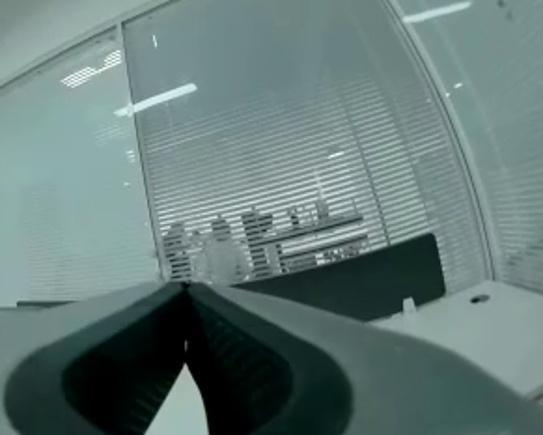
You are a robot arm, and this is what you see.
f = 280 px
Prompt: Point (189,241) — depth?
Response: 43.5 inches

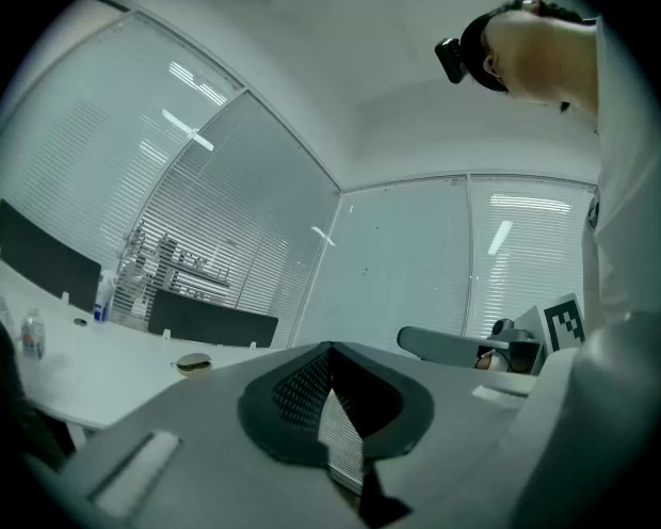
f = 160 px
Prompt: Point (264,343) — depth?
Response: 41.8 inches

